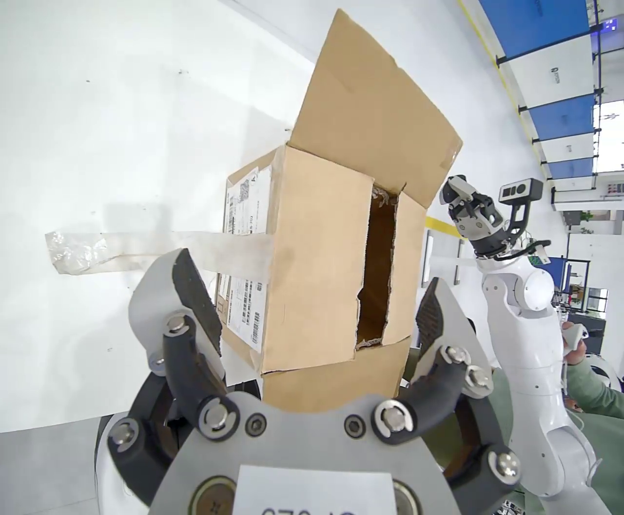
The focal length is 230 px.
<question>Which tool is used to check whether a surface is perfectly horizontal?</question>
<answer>A spirit level</answer>
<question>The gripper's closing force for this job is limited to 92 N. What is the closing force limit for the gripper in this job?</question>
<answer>The limit is 92 N.</answer>
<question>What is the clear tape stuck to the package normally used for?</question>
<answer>It is normally used to seal packages shut.</answer>
<question>Out of point x=336, y=42 and point x=433, y=221, which is closer in?</question>
<answer>point x=336, y=42</answer>
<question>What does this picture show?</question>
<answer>A gripper reaches toward a partly open package on a white surface, with a white robot arm and a person off to the right.</answer>
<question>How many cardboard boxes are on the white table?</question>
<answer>One</answer>
<question>I'm checking: the box wall at x=313, y=273 further than 500 millimetres from the camera?</question>
<answer>no</answer>
